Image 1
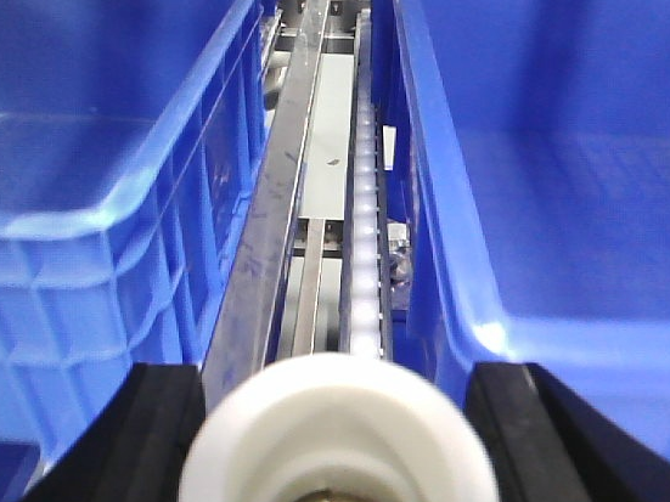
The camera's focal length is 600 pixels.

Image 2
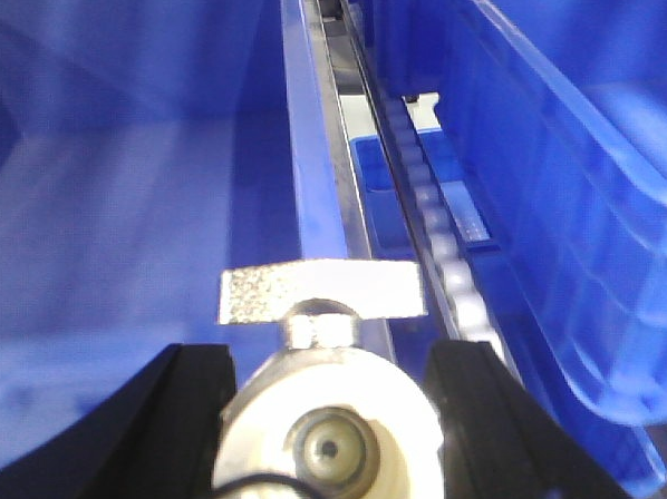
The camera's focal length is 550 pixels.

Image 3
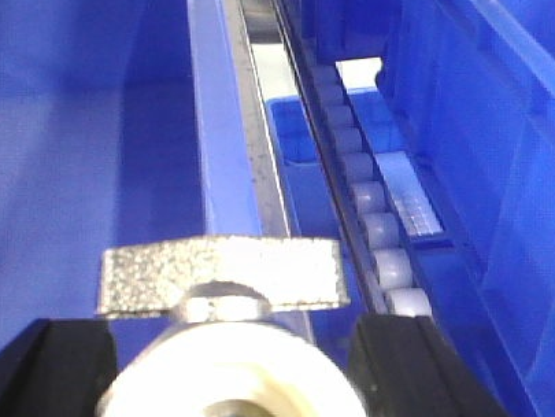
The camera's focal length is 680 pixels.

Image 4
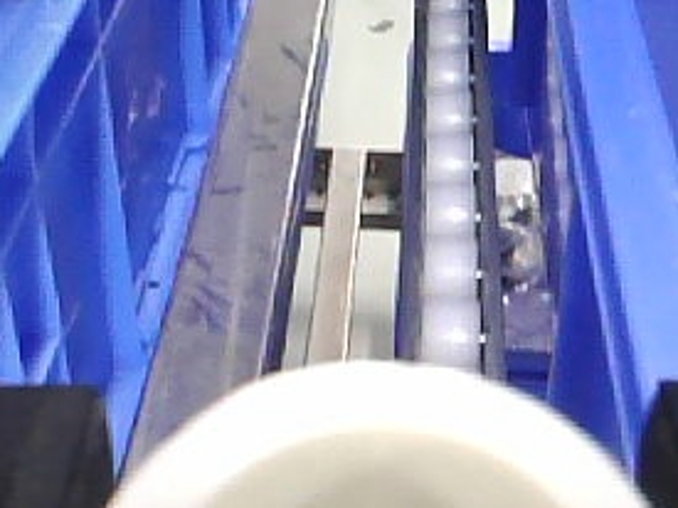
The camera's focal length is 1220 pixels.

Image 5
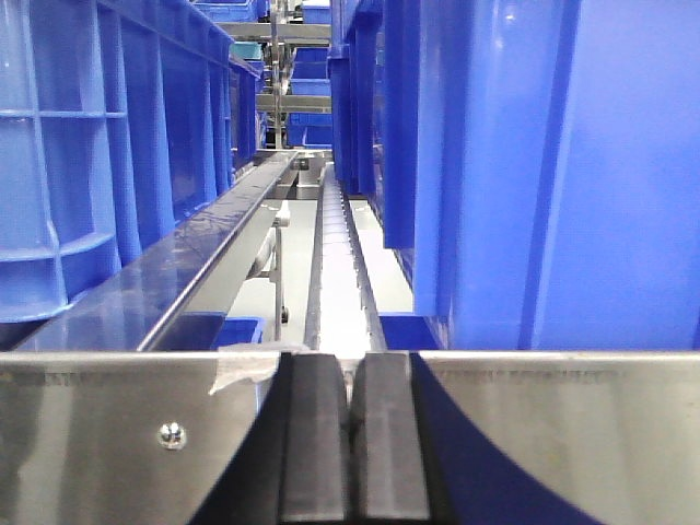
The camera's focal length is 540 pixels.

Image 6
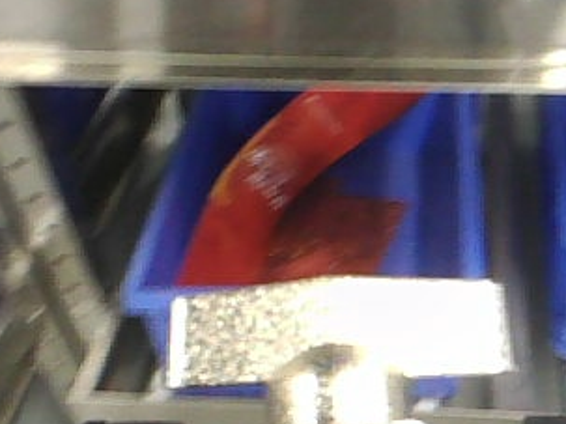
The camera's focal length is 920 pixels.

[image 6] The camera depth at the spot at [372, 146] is 125 cm.
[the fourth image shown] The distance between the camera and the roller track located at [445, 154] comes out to 54 cm.
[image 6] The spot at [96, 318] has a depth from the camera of 104 cm.
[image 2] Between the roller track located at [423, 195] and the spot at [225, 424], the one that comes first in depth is the spot at [225, 424].
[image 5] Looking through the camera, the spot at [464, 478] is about 7 cm away.
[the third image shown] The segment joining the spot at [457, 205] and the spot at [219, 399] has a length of 40 cm.
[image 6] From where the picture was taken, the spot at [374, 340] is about 16 cm away.
